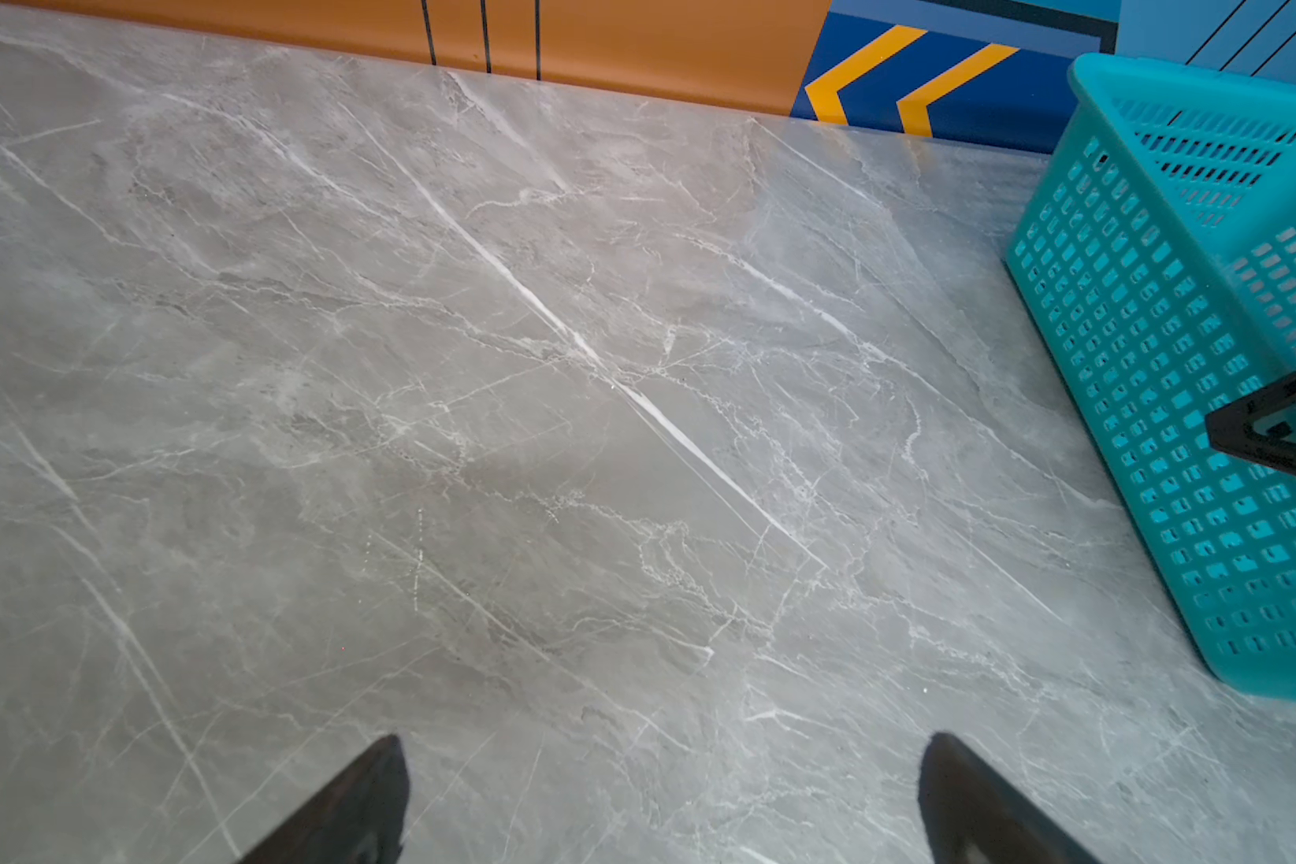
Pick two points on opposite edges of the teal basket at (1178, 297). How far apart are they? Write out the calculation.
Physical size ≈ 33.4 cm
Opposite edges: (1225, 75), (1225, 680)
Apparent size = 680 − 75 = 605 px
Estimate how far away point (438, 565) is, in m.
0.220
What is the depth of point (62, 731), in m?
0.176
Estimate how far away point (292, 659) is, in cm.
19.7
